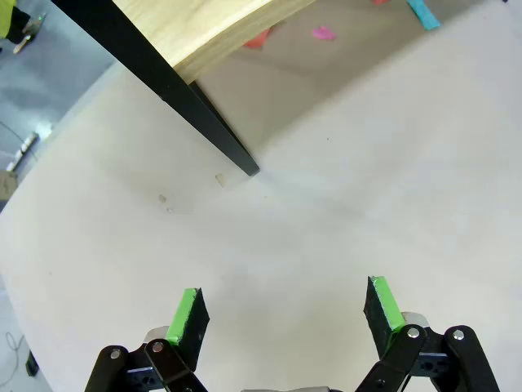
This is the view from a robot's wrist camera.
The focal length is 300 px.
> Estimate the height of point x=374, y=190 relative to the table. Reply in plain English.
Point x=374, y=190 is 0 mm above the table.
